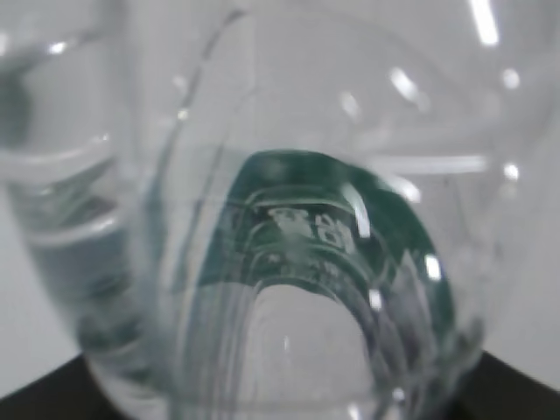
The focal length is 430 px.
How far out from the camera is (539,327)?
0.865 feet

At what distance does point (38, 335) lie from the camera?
32.9 cm

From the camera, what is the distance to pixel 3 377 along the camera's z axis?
0.971 ft

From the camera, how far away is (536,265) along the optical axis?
27.4 centimetres

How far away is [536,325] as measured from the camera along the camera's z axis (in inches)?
10.40

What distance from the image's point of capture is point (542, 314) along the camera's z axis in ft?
0.870

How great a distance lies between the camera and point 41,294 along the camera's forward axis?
333 mm
